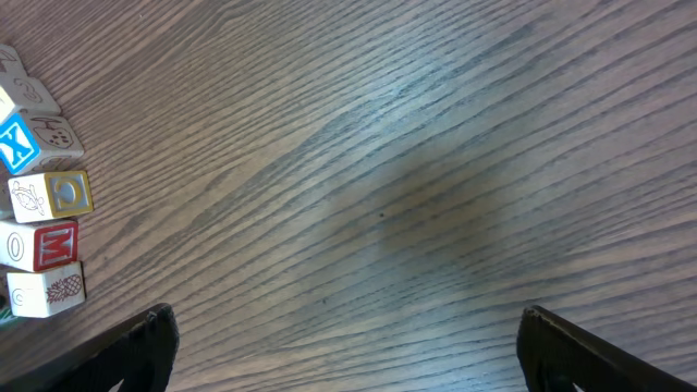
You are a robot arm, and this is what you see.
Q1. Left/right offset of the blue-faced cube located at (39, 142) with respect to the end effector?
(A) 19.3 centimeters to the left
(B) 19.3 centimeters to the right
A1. A

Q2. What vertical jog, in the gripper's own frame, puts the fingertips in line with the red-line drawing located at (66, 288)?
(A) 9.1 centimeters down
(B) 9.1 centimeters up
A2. A

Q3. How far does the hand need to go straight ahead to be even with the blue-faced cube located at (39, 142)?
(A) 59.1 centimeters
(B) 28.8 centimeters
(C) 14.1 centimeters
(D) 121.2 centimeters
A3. C

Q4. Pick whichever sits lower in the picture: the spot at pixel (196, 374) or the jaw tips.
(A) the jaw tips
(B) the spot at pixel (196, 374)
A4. B

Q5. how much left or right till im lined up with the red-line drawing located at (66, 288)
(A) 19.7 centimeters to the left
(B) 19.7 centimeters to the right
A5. A

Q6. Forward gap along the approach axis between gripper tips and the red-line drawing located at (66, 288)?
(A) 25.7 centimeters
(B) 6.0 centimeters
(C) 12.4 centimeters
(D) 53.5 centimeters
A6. C

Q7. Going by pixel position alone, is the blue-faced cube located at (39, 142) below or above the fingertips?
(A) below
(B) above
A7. B

